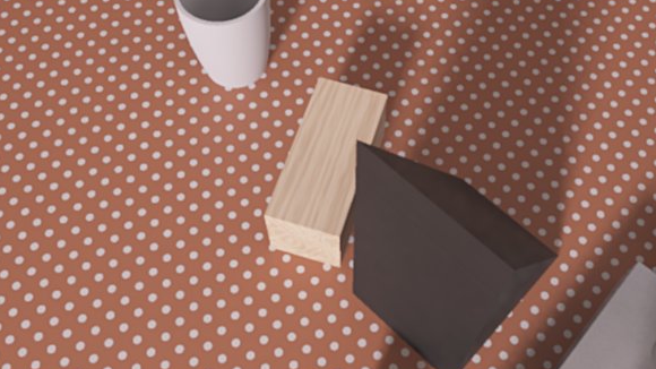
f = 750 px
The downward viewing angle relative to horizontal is 64°.
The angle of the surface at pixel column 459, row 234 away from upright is 1°.
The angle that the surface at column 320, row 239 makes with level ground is 90°.
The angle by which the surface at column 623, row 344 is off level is 0°.
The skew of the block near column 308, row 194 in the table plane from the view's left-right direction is 72°.
